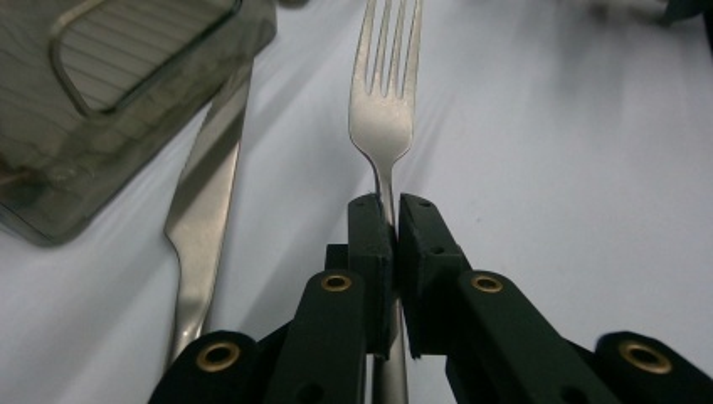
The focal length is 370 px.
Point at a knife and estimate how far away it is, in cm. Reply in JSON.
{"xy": [202, 228], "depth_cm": 13.3}
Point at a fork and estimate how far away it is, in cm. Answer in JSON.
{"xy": [384, 118], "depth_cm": 13.0}
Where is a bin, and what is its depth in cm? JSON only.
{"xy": [101, 108], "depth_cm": 11.4}
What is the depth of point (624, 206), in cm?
17.2
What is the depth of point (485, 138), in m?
0.182
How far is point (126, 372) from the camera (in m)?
0.108
